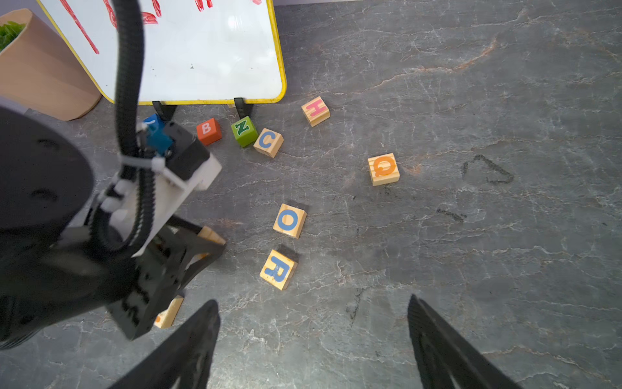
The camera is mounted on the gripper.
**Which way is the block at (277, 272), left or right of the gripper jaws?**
left

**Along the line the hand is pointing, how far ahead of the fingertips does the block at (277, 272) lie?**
10.8 centimeters

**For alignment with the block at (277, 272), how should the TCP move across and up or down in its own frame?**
3.8 centimeters to the left and 8.8 centimeters down

